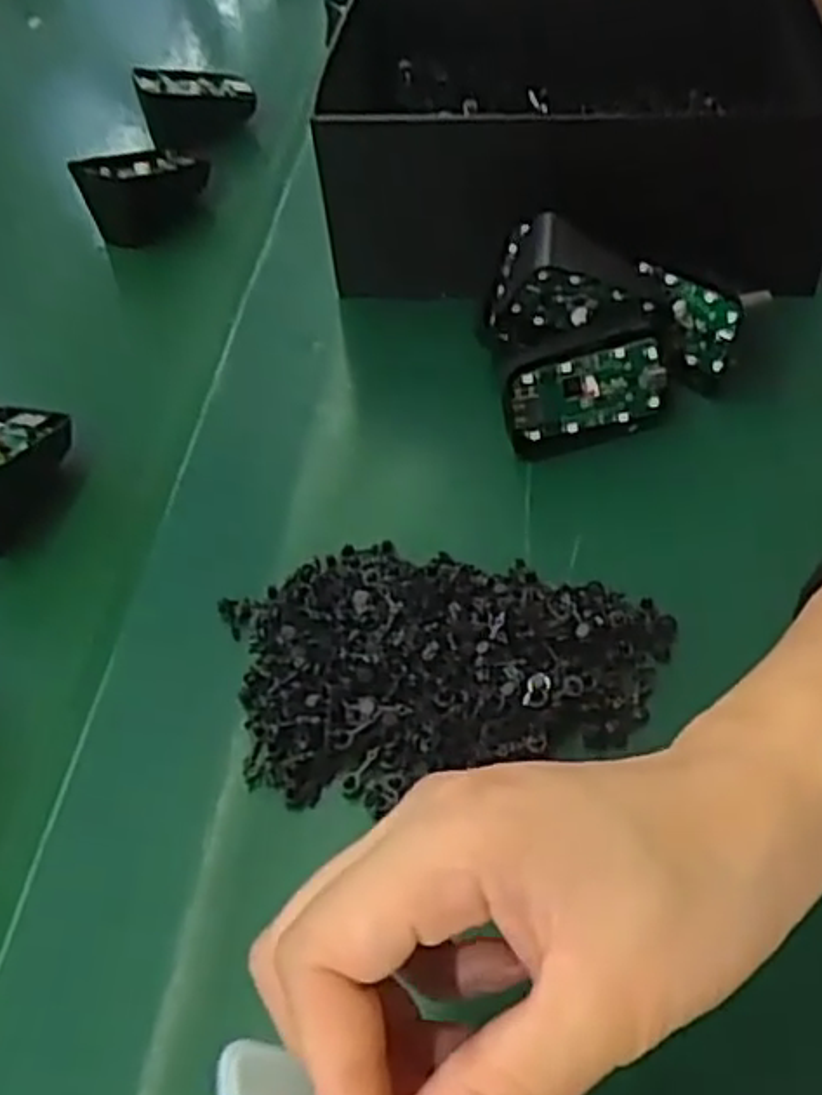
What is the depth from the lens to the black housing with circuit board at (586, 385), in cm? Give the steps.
Edges: (503, 415), (669, 369)
Real span parallel to the image plane ≈ 7.0 cm
Apparent span = √((669 − 503)² + (415 − 369)²) = 172 px
Focal length ≈ 1010 px
Depth = focal length × real span ÷ apparent span = 1010 × 7.0 ÷ 172 = 41.1 cm
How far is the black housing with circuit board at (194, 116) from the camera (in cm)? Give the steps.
Edges: (140, 106), (257, 106)
Real span parallel to the image plane ≈ 7.2 cm
Apparent span = 257 − 140 = 117 px
Depth = focal length × real span ÷ apparent span = 1010 × 7.2 ÷ 117 = 62.2 cm
